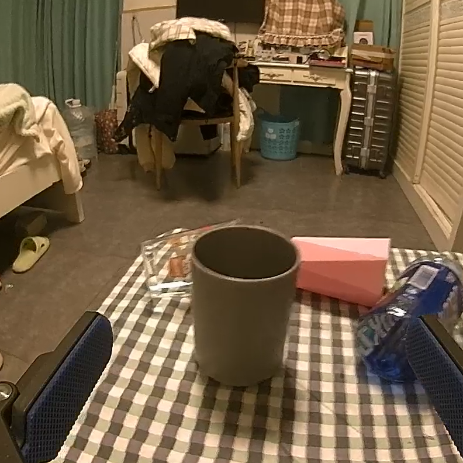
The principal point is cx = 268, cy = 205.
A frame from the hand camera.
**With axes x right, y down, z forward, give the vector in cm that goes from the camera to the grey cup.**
(-1.2, 3.9, 26.0)

